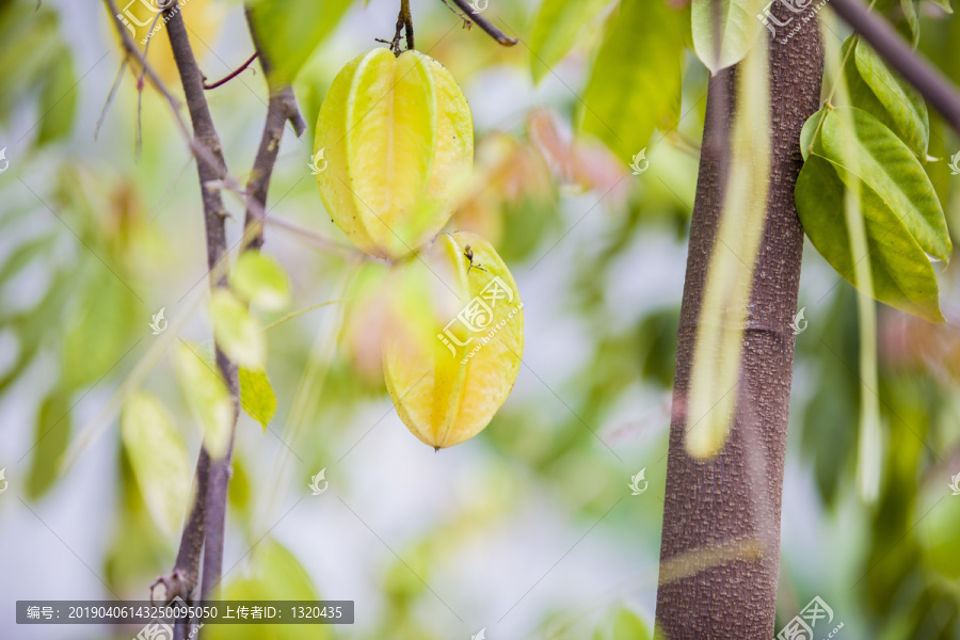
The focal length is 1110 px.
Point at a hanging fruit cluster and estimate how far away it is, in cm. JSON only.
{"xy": [400, 222], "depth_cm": 44.3}
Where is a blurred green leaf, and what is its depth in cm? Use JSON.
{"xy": [882, 211], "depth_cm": 46.3}
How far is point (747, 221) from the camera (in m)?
0.478
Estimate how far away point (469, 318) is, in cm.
46.3
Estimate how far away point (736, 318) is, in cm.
47.9
